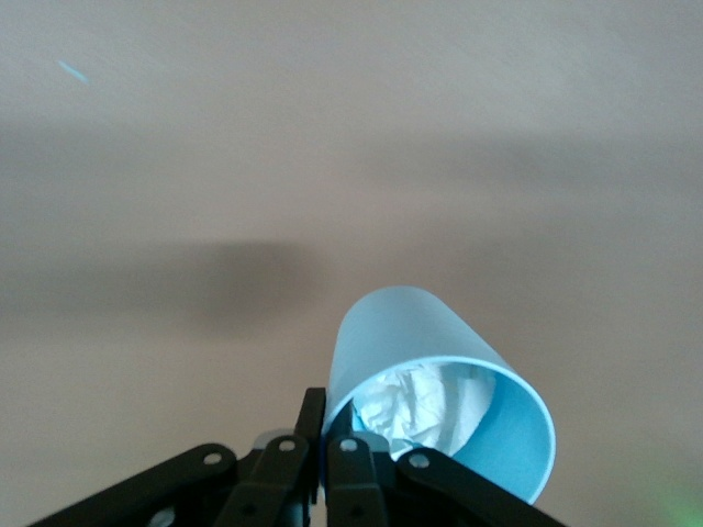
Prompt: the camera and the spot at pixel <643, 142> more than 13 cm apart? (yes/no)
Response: Yes.

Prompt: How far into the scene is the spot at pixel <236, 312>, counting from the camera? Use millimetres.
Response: Looks like 327 mm.

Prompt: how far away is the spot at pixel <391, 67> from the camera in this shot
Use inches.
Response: It's about 10.9 in away.

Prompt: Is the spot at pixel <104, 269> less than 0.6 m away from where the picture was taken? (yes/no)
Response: Yes.

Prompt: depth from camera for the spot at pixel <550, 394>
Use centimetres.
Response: 39.6 cm, roughly.

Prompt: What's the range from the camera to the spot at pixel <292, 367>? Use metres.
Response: Looks like 0.351 m.

